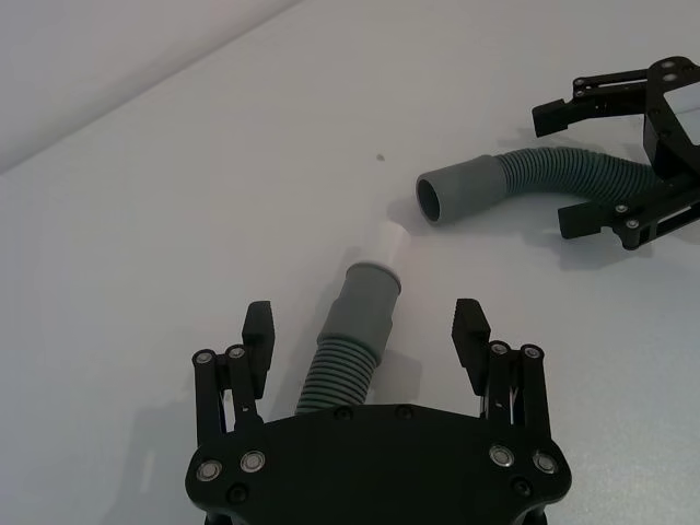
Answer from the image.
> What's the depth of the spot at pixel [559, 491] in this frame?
It's 8.6 centimetres away.
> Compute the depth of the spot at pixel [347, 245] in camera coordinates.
The spot at pixel [347, 245] sits about 20.4 centimetres away.
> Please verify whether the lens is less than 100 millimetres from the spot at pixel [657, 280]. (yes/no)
no
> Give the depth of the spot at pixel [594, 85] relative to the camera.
It's 22.3 centimetres away.
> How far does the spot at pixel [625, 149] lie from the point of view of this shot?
27.2 centimetres or so.
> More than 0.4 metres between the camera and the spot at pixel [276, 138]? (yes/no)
no
